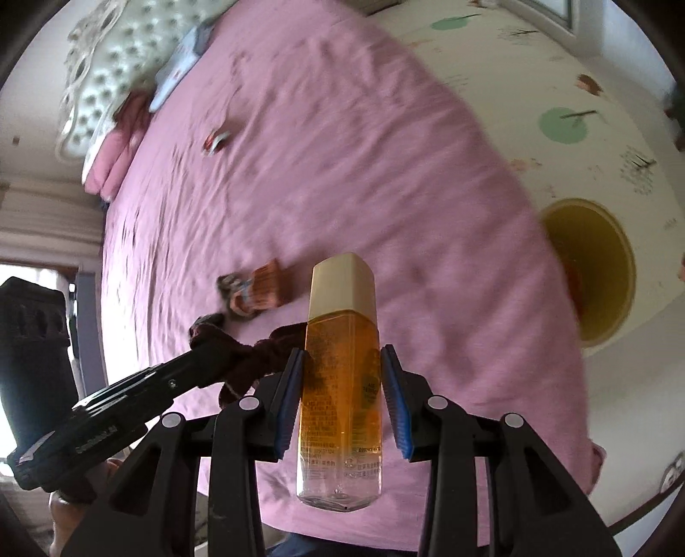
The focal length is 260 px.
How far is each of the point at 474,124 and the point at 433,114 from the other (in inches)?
1.96

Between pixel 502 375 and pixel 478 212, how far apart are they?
15.4cm

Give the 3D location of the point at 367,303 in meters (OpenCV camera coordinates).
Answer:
(0.012, 0.008, 0.124)

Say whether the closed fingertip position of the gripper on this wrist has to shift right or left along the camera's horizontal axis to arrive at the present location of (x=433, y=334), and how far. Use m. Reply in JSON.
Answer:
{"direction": "right", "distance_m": 0.085}

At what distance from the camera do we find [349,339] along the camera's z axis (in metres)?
0.110

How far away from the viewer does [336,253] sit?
0.954 ft

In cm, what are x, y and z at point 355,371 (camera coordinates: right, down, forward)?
(0.6, 3.4, 10.4)

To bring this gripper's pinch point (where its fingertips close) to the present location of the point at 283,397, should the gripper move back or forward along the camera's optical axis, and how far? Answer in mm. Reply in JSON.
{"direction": "back", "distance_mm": 45}

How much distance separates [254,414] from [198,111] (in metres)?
0.847

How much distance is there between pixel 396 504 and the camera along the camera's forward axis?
0.706 feet

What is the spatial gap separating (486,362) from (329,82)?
0.431 meters

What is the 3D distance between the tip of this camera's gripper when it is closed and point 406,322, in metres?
0.133

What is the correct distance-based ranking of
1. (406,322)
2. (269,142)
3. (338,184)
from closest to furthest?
(406,322), (338,184), (269,142)

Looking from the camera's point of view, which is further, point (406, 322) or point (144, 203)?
point (144, 203)

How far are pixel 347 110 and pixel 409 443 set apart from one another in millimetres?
371

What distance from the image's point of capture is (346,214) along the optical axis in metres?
0.289

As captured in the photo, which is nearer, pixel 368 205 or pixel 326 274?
pixel 326 274

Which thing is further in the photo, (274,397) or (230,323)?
(230,323)

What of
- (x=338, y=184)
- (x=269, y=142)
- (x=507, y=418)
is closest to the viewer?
(x=507, y=418)

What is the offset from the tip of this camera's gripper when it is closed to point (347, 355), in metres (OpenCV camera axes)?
(0.002, -0.009, -0.023)

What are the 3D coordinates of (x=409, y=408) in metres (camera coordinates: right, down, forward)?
(0.022, 0.039, 0.077)

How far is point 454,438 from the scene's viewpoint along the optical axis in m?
0.061

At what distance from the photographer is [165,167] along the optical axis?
635 millimetres

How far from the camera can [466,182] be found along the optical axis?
22.9 cm

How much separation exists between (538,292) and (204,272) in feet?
1.624

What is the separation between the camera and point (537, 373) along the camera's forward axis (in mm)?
176

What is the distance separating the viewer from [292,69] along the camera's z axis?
362mm
